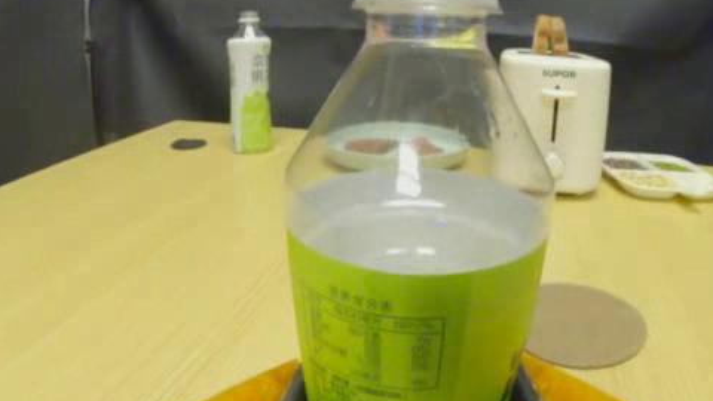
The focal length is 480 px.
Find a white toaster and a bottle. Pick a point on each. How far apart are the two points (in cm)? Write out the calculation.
White toaster: pixel (560, 83), depth ≈ 46.7 cm
Bottle: pixel (416, 170), depth ≈ 9.4 cm
Gap across the image ≈ 18.5 cm
Depth gap = 46.7 - 9.4 = 37.3 cm
Distance = √(gap across the image² + depth gap²) = √(18.5² + 37.3²) = 41.6 cm
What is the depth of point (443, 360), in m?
0.096
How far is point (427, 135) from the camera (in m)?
0.096
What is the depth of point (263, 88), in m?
0.590
